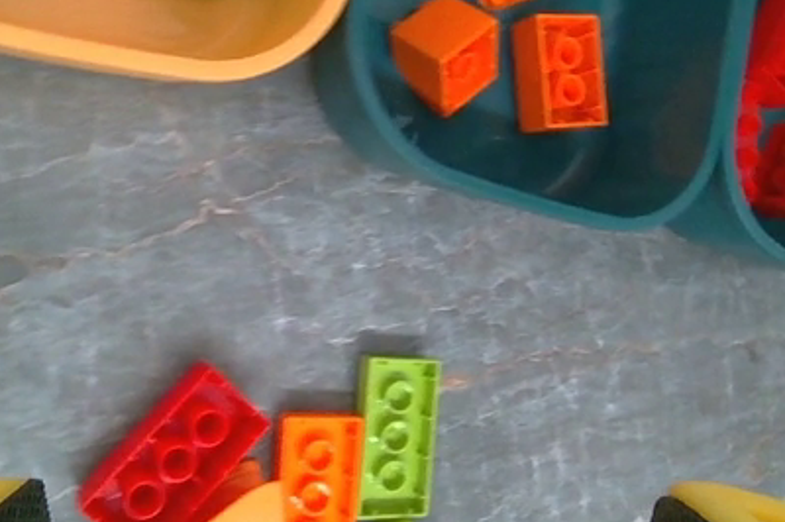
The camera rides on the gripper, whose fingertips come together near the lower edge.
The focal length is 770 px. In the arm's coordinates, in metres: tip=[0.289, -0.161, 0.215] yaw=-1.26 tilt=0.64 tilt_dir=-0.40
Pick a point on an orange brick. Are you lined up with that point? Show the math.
Orange brick: at (560, 83)
Where the gripper would land if lowered straight down: (113, 340)
Error right in the picture ≈ 0.179 m
Error up in the picture ≈ 0.099 m
Picture right, in the arm's axes = (cos(yaw), sin(yaw)) = (cos(-1.26), sin(-1.26)) = (0.306, -0.952)
Picture up, in the arm's axes = (-sin(yaw), cos(yaw)) = (0.952, 0.306)
Move = error right * picture right + error up * picture up = 0.179 * (0.306, -0.952) + 0.099 * (0.952, 0.306) = (0.149, -0.140) m
Target = tip + move = (0.289, -0.161) + (0.149, -0.140) = (0.438, -0.301) m
Length of the move = sqrt(0.149^2 + (-0.140)^2) = 0.204 m
Lined up (within 0.02 m)? 0.204 >= 0.02, so no
